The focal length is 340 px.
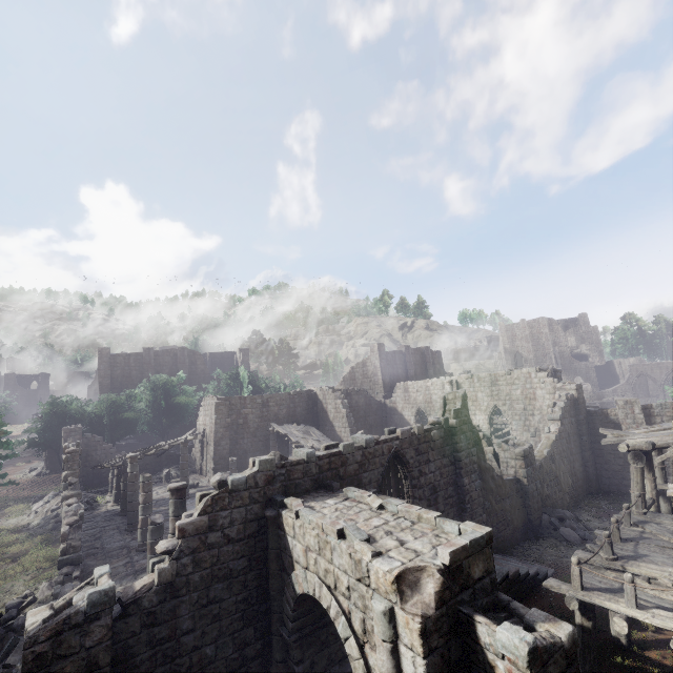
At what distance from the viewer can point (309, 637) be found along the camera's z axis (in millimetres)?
8516

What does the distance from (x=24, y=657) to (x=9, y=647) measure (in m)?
7.49

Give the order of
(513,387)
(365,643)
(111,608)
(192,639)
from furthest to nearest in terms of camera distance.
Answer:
(513,387), (192,639), (111,608), (365,643)

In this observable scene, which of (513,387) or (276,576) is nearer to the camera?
(276,576)

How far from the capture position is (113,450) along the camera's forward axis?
103ft

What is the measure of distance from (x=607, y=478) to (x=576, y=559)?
66.1ft

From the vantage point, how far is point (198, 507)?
8.88 meters

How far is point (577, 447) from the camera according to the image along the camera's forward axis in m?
23.7

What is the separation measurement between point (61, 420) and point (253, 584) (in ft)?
118

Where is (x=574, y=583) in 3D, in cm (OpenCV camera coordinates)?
(630, 653, 891)

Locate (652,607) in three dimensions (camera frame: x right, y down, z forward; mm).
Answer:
(7454, 6387, 7938)

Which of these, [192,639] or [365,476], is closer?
[192,639]

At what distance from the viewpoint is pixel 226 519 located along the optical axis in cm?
883

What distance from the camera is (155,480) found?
28547 mm

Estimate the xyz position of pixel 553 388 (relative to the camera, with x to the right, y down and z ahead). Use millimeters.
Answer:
(16687, 4000, 25859)

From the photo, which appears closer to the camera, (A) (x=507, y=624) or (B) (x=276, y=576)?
(A) (x=507, y=624)

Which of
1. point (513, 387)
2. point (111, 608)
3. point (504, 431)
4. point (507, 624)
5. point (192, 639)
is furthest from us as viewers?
point (504, 431)

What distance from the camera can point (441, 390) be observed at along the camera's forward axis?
33.7 metres

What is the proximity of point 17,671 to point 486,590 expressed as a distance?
13.6 metres

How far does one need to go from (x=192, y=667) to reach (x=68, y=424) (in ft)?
115

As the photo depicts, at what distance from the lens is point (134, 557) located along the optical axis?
15000 mm

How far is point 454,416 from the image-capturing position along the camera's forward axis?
1520 cm

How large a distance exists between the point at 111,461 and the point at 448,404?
22125 mm
